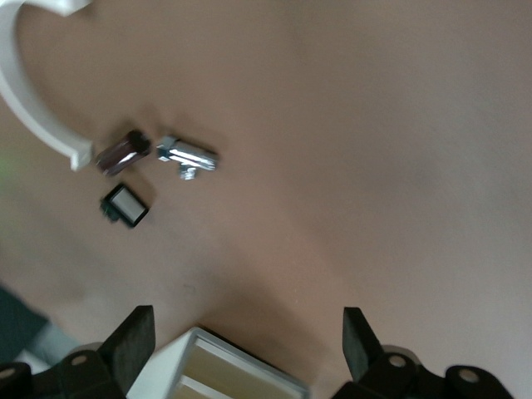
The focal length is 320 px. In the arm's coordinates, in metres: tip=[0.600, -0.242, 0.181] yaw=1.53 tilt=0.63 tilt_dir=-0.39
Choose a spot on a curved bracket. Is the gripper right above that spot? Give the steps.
Curved bracket: pixel (17, 91)
Going straight down, the gripper lands at: (303, 148)
Offset right in the image ≈ -0.301 m
Offset up in the image ≈ 0.040 m
Image right, in the arm's axes = (cos(yaw), sin(yaw)) = (cos(1.53), sin(1.53)) = (0.041, 0.999)
Image up, in the arm's axes = (-sin(yaw), cos(yaw)) = (-0.999, 0.041)
Move = offset right · image right + offset up · image up = -0.301 · (0.041, 0.999) + 0.040 · (-0.999, 0.041) = (-0.052, -0.299) m
Target = tip + move = (0.600, -0.242) + (-0.052, -0.299) = (0.548, -0.541) m
Length of the move = √((-0.052)² + (-0.299)²) = 0.303 m
Lined up (within 0.02 m)? 0.303 ≥ 0.02, so no
